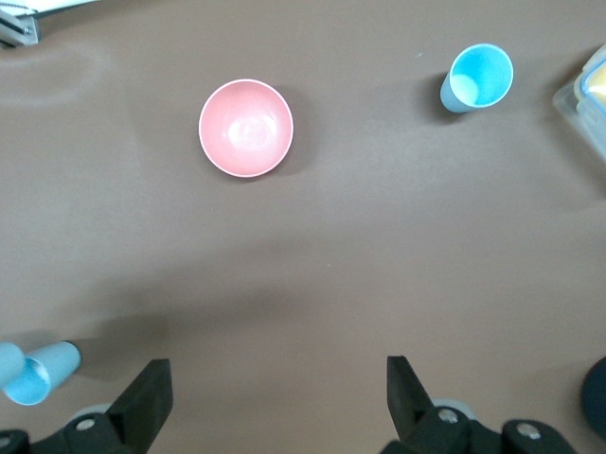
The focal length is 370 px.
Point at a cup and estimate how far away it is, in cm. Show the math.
Location: (478, 79)
Edges: (451, 67), (505, 94)
Size in pixels = √((505 − 451)² + (94 − 67)²) = 60 px
True size ≈ 8.3 cm
Depth = focal length × true size ÷ size in pixels = 370 × 8.3 ÷ 60 = 51.2 cm
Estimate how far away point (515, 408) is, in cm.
56.5
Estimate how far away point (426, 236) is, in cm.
54.9
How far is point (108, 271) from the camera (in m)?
0.60
